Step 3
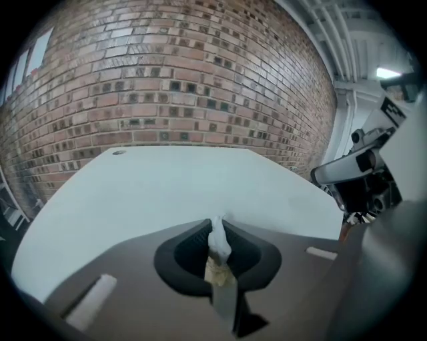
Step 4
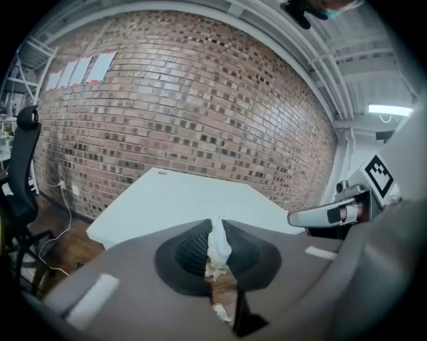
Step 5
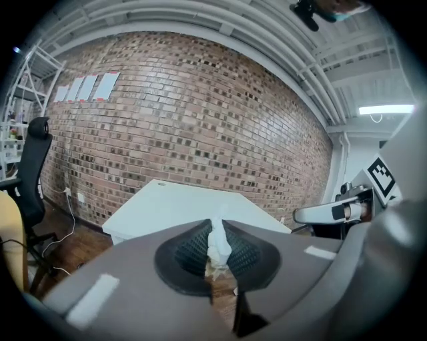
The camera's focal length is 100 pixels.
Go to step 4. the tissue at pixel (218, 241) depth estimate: 94 millimeters.
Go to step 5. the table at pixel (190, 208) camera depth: 475 millimeters.
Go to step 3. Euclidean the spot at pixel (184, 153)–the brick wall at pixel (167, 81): 346 millimeters.
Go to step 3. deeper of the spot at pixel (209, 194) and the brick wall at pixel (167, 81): The brick wall at pixel (167, 81).
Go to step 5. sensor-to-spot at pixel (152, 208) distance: 380 millimeters.
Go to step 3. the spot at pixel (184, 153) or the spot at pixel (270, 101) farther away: The spot at pixel (270, 101).
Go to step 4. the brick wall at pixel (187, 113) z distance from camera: 632 millimeters.
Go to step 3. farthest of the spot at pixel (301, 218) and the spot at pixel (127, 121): The spot at pixel (127, 121).
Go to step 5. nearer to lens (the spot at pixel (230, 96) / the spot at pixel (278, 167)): The spot at pixel (230, 96).
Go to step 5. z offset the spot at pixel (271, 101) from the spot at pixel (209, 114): 163 millimeters.
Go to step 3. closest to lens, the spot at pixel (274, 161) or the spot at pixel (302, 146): The spot at pixel (274, 161).
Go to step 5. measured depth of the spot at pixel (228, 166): 914 millimeters.
